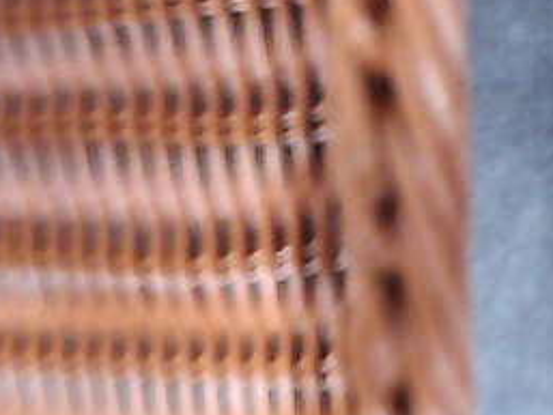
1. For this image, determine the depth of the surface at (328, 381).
About 170 mm
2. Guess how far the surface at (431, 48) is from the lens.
About 149 mm
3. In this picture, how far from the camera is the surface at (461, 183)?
About 152 mm
